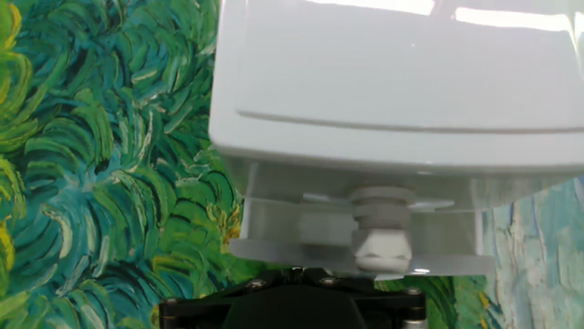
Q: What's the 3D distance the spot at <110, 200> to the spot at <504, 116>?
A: about 31.2 centimeters
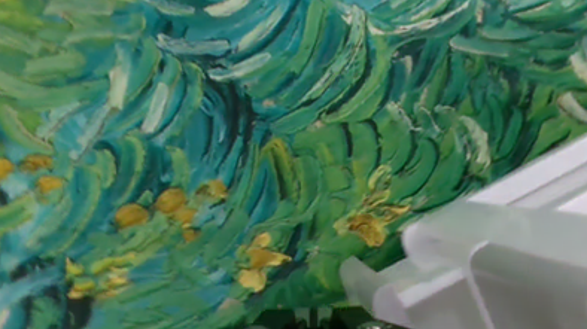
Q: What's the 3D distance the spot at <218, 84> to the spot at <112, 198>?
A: about 8.0 centimeters
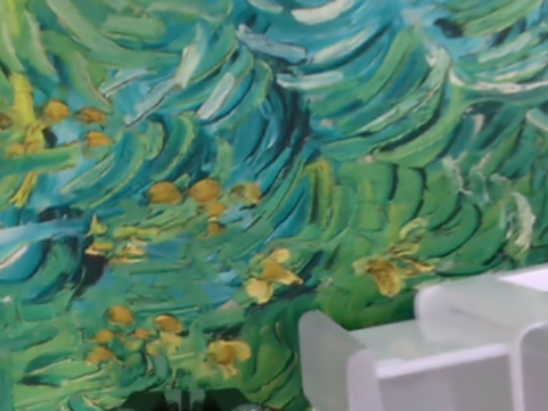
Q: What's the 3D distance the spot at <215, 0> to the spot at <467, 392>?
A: about 23.2 centimeters
